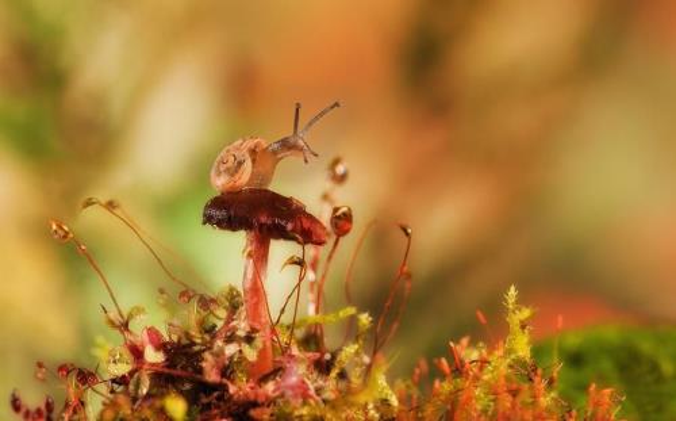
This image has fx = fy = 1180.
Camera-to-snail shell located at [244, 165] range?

116 mm

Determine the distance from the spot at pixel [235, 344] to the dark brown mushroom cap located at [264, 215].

13 mm

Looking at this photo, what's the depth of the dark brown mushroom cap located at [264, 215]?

113 mm

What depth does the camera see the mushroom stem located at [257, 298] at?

120 mm

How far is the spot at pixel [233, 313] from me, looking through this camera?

121 mm

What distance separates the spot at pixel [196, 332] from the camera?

117 mm

